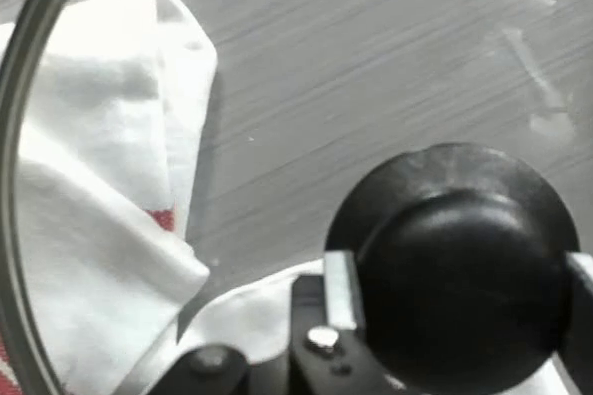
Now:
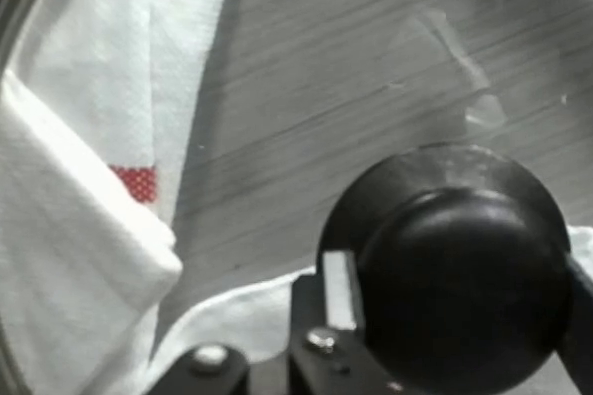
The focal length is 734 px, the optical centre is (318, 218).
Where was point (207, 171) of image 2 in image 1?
[201, 200]
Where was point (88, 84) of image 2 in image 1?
[115, 154]
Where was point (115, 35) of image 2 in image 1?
[139, 124]
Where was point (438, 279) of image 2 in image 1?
moved
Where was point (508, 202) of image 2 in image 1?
moved
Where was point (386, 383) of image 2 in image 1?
on the gripper
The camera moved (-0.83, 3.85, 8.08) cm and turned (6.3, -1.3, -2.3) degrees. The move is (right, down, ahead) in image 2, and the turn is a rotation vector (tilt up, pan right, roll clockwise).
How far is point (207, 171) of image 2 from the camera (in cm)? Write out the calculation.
Same point in image 1: (201, 200)
Lens distortion: small
With the camera's turn undone = (201, 200) rotated by (-6.3, 1.3, 2.3) degrees = (217, 276)
Shift in y = 276 - 171 = 105 px
Pixels from centre = 276 - 218 = 58 px
Depth = (focal length * move down - pixels from centre * move ahead) / shift = (734 * 3.85 - 58 * 8.08) / 105 = (2825.9 - 468.64) / 105 = 2357.26 / 105 = 22.5 cm
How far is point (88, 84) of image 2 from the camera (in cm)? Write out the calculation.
Same point in image 1: (115, 154)
Lens distortion: small
With the camera's turn undone = (115, 154) rotated by (-6.3, 1.3, 2.3) degrees = (135, 227)
Shift in y = 227 - 84 = 143 px
Pixels from centre = 227 - 218 = 9 px
Depth = (focal length * move down - pixels from centre * move ahead) / shift = (734 * 3.85 - 9 * 8.08) / 143 = (2825.9 - 72.72) / 143 = 2753.18 / 143 = 19.3 cm
